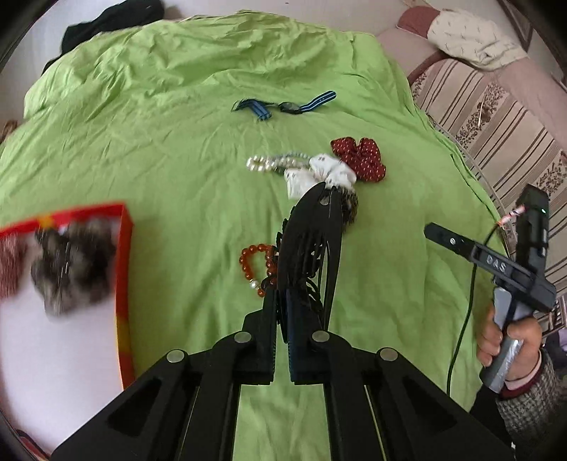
### How much deeper does the point at x=131, y=201 sit in the image than the red box at pixel x=122, y=284? Answer in meters.
Approximately 0.058 m

### How far is the green sheet at pixel x=160, y=142 from me, looking through this camera? Answer in meters.
Approximately 0.255 m

### How far is the striped watch at pixel x=287, y=105 away from the red box at pixel x=122, y=284? Answer in meters.
Approximately 0.409 m

### Which is the more faraway one, the black hair comb at pixel x=312, y=248 or the striped watch at pixel x=287, y=105?
The striped watch

### How much distance separates the camera from the point at x=236, y=73? Answer in meters.
Approximately 0.358 m

